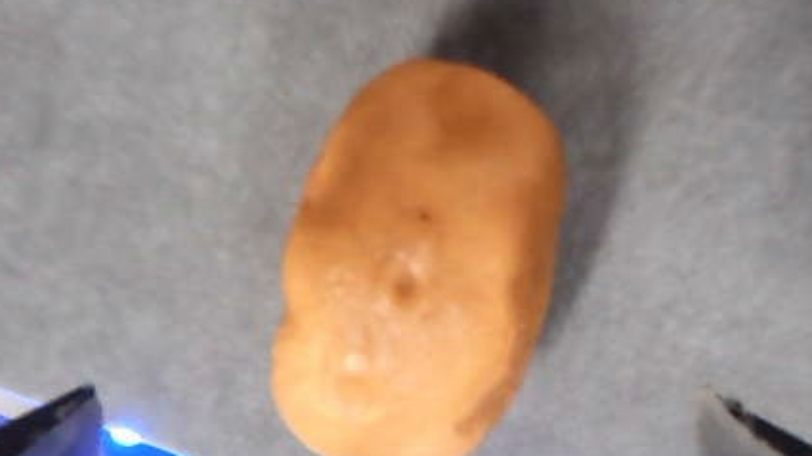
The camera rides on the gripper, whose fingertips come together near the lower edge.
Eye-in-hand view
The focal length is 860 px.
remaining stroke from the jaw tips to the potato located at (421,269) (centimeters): 4.2
